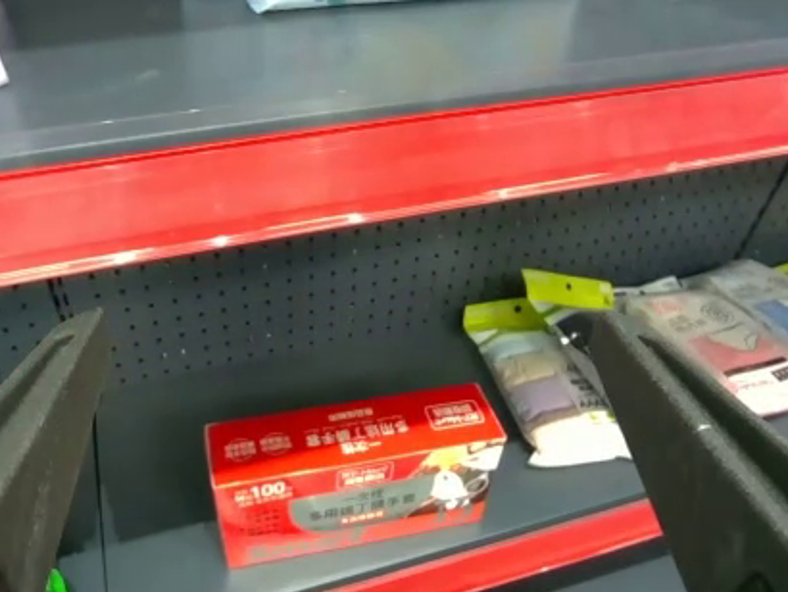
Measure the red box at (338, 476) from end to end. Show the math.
Physical size ≈ 23.2 cm
Edge pixels: (214, 497), (500, 451)
Size in pixels = √((500 − 214)² + (497 − 451)²) = 290 px
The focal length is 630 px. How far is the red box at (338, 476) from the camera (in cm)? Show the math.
Distance = focal length × physical size / size in pixels = 630 × 23.2 / 290 = 50.4 cm
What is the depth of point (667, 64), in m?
0.276
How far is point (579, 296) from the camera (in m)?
0.720
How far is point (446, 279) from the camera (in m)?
0.753
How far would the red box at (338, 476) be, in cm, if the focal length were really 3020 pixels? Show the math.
Distance = focal length × physical size / size in pixels = 3020 × 23.2 / 290 = 241.6 cm
